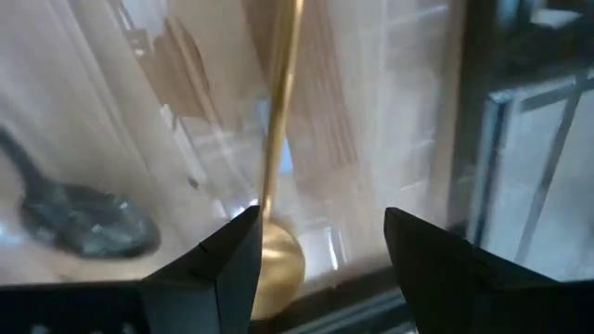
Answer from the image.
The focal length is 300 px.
**Question:** Cutting a strip off one side of this photo to lose the gold spoon at (281, 278) but keep the dark-bowled spoon at (83, 221), which side should I cut, right or left? Return JSON.
**Answer:** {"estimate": "right"}

**Question:** Reading the image from its left edge, does the dark-bowled spoon at (83, 221) come later than the gold spoon at (281, 278)? Return JSON.
**Answer:** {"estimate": "no"}

**Question:** If this image loads line by line from the bottom up, which of the dark-bowled spoon at (83, 221) or the gold spoon at (281, 278) appears on screen first? Return JSON.
**Answer:** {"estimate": "the gold spoon"}

